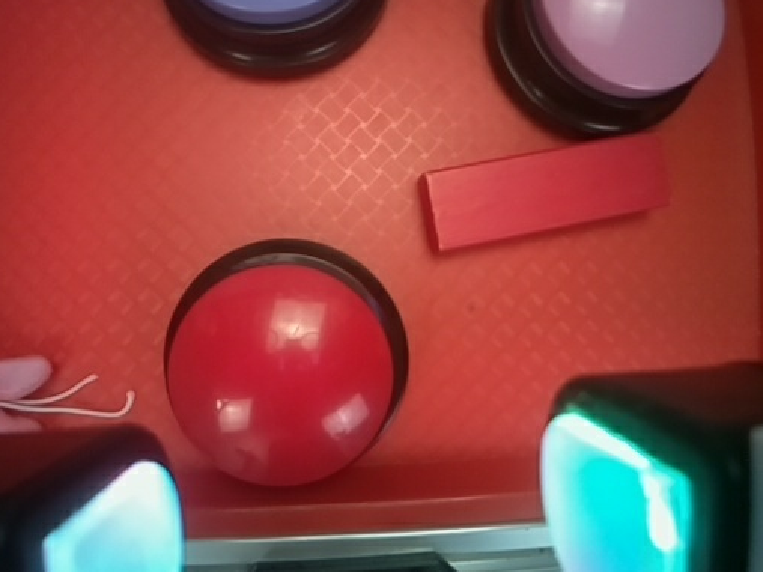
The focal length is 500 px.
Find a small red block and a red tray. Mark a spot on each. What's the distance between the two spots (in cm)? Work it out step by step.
Small red block: at (522, 194), depth ≈ 17.8 cm
Red tray: at (92, 163), depth ≈ 18.5 cm
Offset across the image ≈ 16.1 cm
Depth offset = 18.5 - 17.8 = 0.7 cm
Total distance = √(offset across the image² + depth offset²) = √(16.1² + 0.7²) = 16.1 cm
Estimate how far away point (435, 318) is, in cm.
19.2
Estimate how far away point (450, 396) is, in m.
0.193
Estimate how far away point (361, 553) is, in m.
0.178
